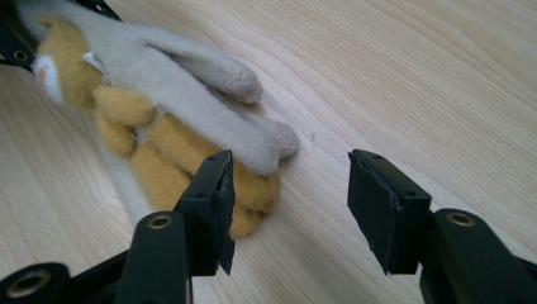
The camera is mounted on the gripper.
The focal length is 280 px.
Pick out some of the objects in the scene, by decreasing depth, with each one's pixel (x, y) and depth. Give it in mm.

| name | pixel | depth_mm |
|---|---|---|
| brown plush toy | [152, 155] | 152 |
| gray plush toy | [151, 88] | 145 |

